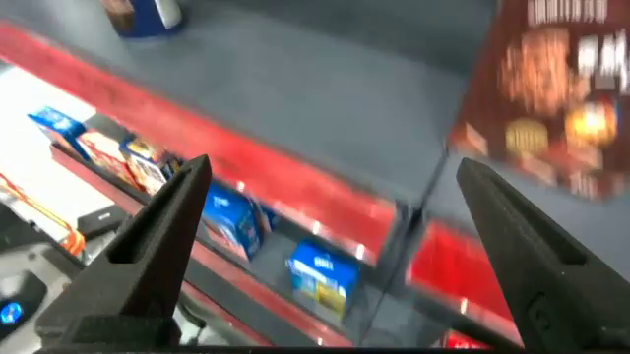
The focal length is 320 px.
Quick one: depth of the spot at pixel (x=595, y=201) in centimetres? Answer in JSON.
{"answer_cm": 18.0}
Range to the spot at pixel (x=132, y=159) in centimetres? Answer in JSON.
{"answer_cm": 58.5}
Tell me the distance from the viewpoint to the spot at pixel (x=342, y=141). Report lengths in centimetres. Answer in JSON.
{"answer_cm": 22.0}
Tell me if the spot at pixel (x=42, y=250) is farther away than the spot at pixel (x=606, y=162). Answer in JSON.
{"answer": true}
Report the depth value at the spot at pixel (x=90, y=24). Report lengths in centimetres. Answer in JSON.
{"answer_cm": 33.3}
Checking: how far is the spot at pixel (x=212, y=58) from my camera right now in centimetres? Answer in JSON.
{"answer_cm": 28.7}
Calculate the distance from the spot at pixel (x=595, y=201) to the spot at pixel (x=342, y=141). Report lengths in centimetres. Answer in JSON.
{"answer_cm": 15.0}
